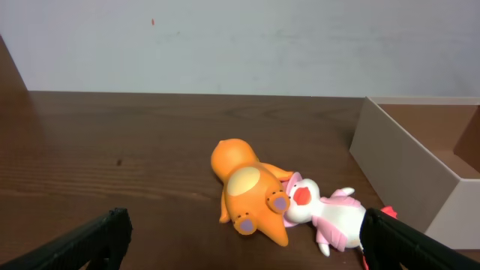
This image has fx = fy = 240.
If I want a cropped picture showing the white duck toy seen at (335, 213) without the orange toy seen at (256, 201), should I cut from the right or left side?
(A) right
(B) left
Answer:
(B) left
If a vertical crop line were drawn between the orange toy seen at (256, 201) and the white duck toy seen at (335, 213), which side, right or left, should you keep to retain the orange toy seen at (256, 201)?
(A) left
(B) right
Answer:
(A) left
